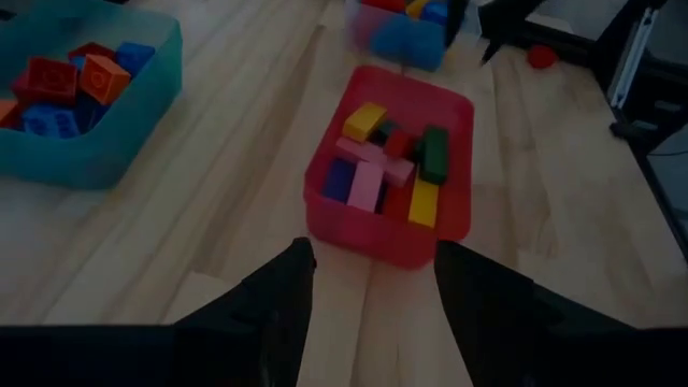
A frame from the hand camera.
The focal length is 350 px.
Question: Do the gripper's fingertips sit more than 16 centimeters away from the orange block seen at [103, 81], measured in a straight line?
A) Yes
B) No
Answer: A) Yes

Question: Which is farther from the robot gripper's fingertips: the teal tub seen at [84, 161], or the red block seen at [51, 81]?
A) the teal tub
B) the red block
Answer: B) the red block

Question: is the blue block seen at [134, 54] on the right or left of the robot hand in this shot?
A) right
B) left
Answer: B) left

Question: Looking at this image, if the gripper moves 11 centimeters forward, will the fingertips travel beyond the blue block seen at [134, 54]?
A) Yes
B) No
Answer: B) No

